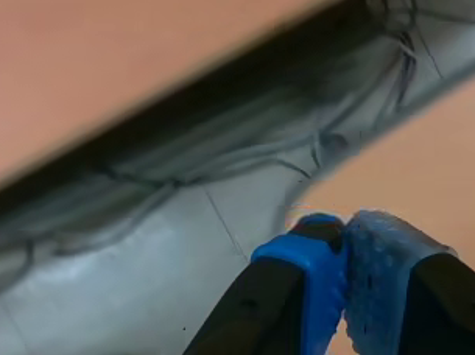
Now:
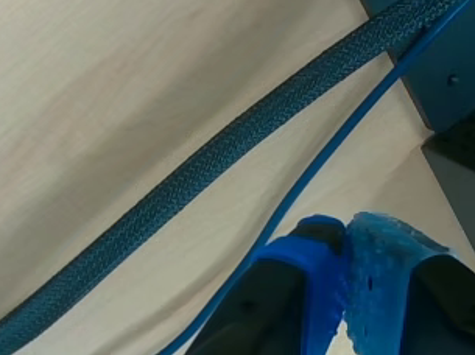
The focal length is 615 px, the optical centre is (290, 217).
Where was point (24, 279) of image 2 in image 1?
out of view
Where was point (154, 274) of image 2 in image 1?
out of view
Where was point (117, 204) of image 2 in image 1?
out of view
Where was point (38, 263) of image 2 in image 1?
out of view
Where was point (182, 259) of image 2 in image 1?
out of view
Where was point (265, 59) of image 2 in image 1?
out of view
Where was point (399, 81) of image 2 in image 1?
out of view
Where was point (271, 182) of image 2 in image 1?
out of view
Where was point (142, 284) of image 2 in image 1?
out of view
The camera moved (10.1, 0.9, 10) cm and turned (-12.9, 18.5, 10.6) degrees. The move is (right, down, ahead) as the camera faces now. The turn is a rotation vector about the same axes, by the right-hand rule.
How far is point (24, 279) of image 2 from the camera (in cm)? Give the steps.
Same point in image 1: out of view, so can't triangulate
Depth: about 28.2 cm
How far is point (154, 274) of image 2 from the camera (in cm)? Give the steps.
Same point in image 1: out of view, so can't triangulate
Depth: about 29.9 cm
